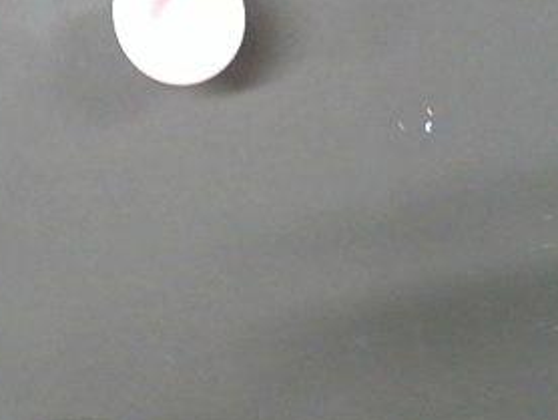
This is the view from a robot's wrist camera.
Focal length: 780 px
| the spot at (362, 107) depth value | 54.9 centimetres |
| the spot at (530, 404) distance from viewpoint | 59.8 centimetres |
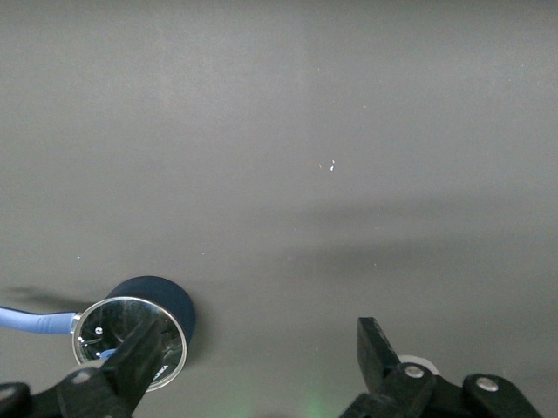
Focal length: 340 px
| the spot at (77, 13) depth value | 47.4 centimetres |
| the spot at (143, 137) distance from viewpoint | 51.9 centimetres |
